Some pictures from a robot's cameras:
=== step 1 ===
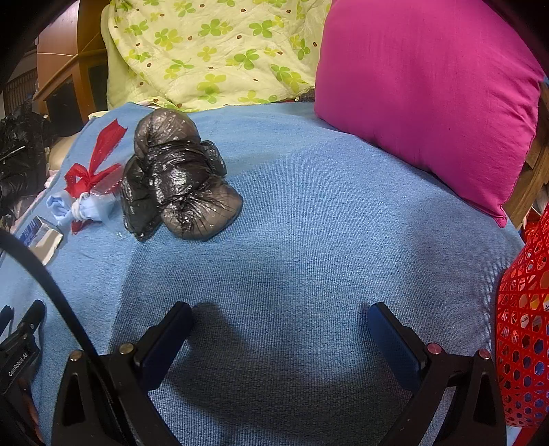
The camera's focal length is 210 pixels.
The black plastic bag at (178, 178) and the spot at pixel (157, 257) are 58 mm apart.
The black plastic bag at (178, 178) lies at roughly 126 mm from the camera.
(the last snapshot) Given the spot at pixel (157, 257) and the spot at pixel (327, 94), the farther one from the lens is the spot at pixel (327, 94).
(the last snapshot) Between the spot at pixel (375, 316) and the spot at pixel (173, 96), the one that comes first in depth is the spot at pixel (375, 316).
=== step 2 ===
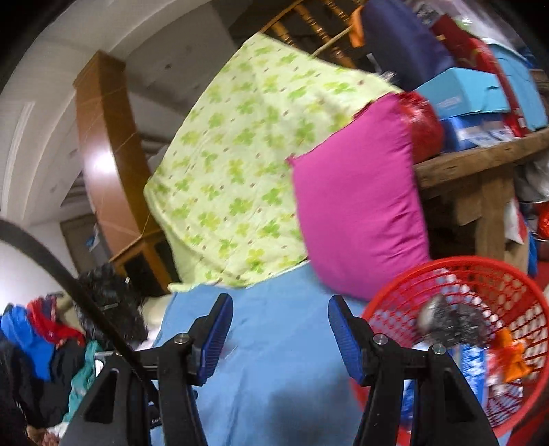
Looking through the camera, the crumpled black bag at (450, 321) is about 196 mm away.
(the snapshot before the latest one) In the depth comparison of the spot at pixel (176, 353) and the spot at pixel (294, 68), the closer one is the spot at pixel (176, 353).
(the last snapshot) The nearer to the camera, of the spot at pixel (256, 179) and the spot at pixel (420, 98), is the spot at pixel (420, 98).
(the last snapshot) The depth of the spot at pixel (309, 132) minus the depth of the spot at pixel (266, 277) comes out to -270 mm.
